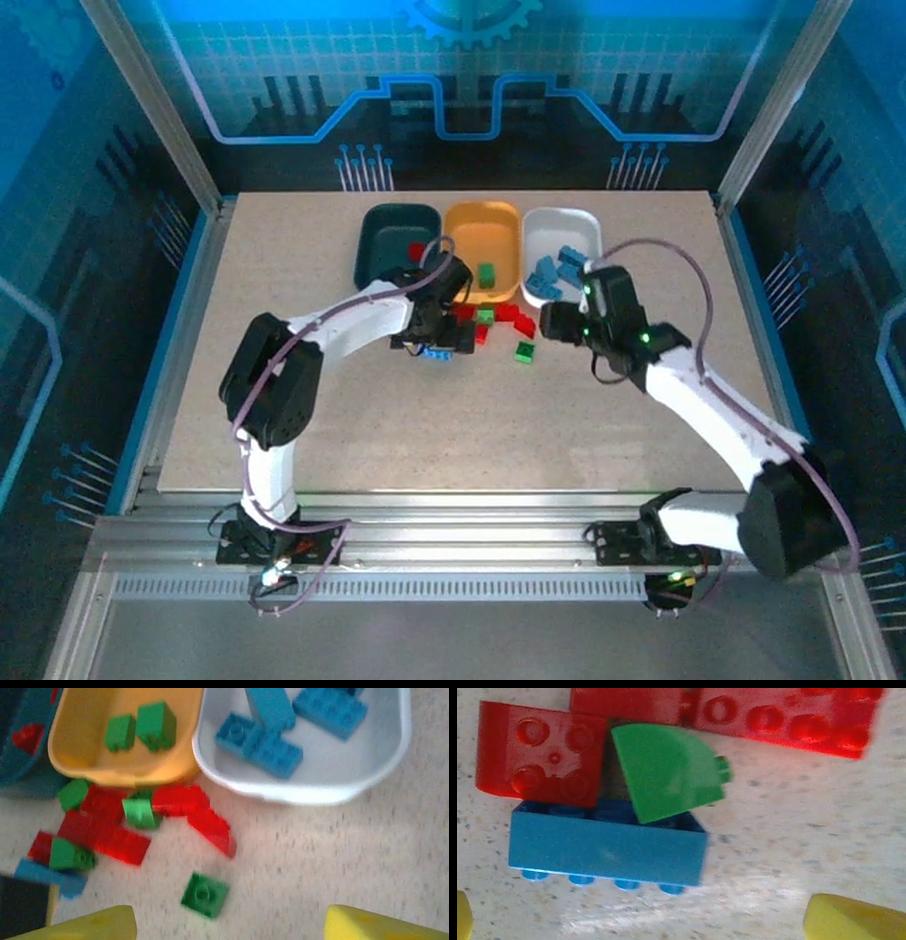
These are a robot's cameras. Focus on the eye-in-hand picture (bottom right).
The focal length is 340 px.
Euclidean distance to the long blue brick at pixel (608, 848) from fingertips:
2 cm
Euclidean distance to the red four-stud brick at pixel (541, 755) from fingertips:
6 cm
